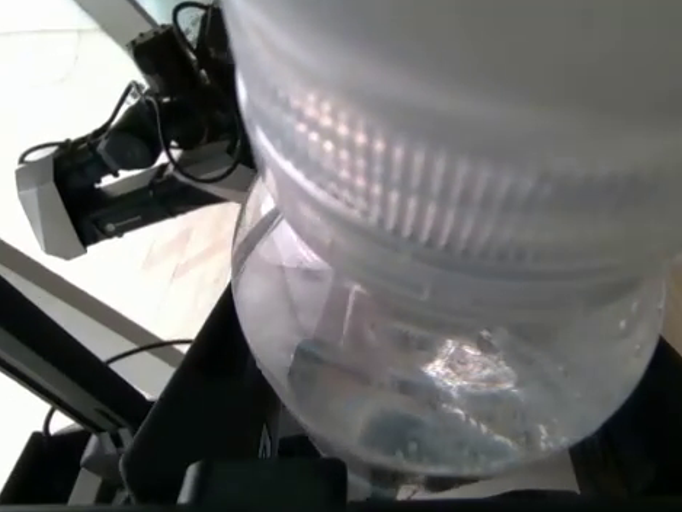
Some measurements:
How long would a straight line from pixel (x=50, y=186) to pixel (x=202, y=86) be, in inches? Roughly is fine. Leave out the unit. -> 9
Tell me which of pixel (x=202, y=86) and pixel (x=66, y=400) is more distant from the lens. -> pixel (x=202, y=86)
Okay, pixel (x=34, y=285) versus pixel (x=50, y=186): which one's closer to the camera? -> pixel (x=50, y=186)
How far is pixel (x=53, y=181) from where the picture was taken, in inches? Roughly is fine. Leave out the unit. -> 22
Checking: how far is pixel (x=25, y=259) from my camera right now, in inches? Roughly is fine. Leave out the unit. -> 55
Depth estimate for pixel (x=221, y=152), please. Measure in inches. Roughly is fine. Leave out the unit. -> 21
